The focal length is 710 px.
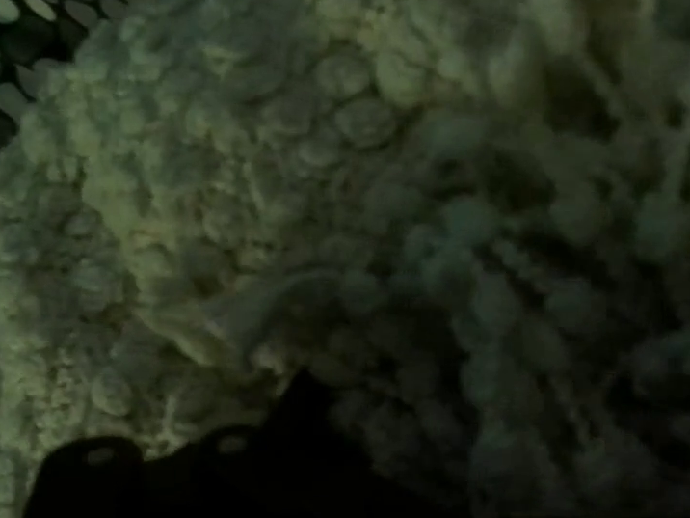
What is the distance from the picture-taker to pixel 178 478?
0.353 feet

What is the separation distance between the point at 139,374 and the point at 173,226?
0.102 ft

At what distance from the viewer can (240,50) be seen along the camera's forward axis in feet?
0.405

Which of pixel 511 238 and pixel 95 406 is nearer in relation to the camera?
pixel 511 238

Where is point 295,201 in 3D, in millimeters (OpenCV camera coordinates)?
(-8, -10, 120)

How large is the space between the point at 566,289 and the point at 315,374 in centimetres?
4.4

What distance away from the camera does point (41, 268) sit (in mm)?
155

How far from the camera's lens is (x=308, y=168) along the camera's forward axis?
0.118 metres

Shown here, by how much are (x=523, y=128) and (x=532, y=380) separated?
3.6cm

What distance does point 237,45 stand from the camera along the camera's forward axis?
0.124 meters

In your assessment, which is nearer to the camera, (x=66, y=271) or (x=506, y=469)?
(x=506, y=469)

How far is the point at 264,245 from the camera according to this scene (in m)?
0.125

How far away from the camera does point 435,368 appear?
10.7 cm

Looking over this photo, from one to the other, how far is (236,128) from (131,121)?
0.026 meters

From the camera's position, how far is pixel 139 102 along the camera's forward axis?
0.136 meters

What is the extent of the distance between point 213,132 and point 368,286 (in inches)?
1.55

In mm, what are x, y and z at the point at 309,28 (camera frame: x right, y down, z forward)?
(-6, -39, 121)

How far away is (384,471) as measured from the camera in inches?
3.69

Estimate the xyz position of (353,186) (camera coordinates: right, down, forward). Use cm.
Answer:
(0.1, -1.2, 11.6)

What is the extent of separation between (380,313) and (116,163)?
64mm
